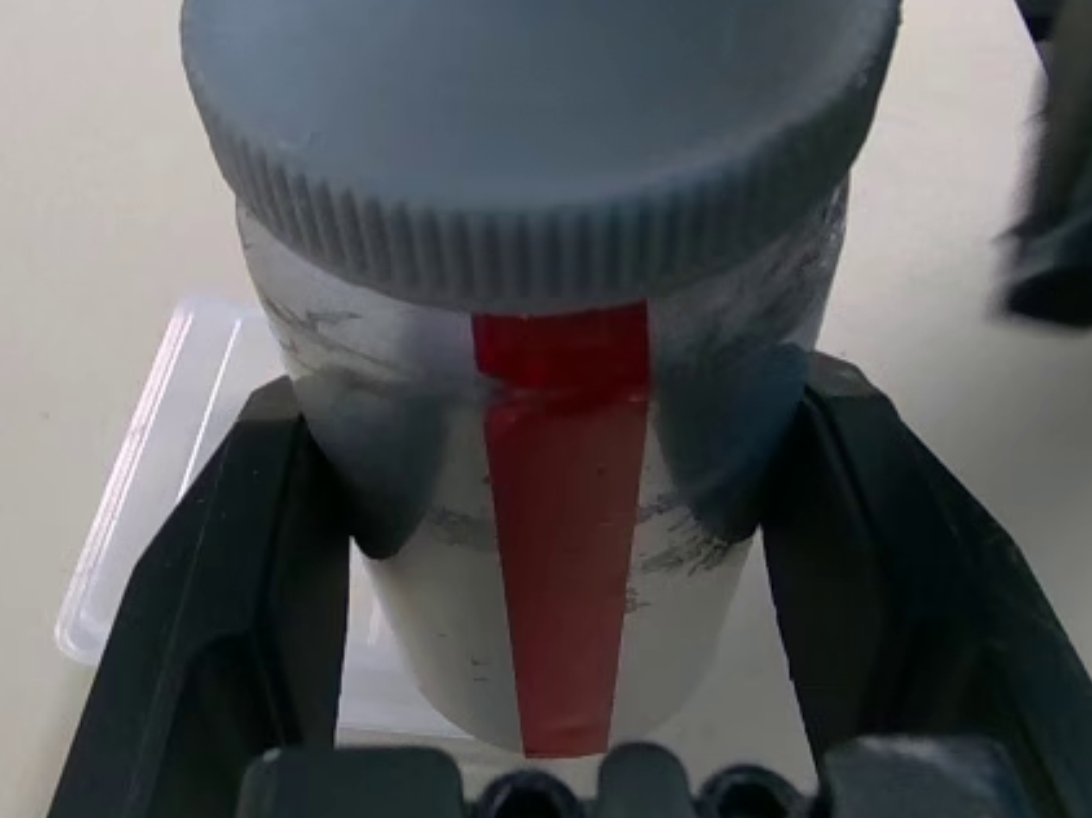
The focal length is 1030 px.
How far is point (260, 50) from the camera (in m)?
0.068
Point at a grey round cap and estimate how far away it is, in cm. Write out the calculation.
Pixel: (534, 53)
Edges: (185, 50), (888, 50)
Apparent span = 888 − 185 = 703 px
Real span ≈ 4.6 cm
Distance = focal length × real span / apparent span = 1030 × 4.6 / 703 = 6.7 cm
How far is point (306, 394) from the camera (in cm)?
9.0
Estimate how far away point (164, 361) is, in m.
0.285
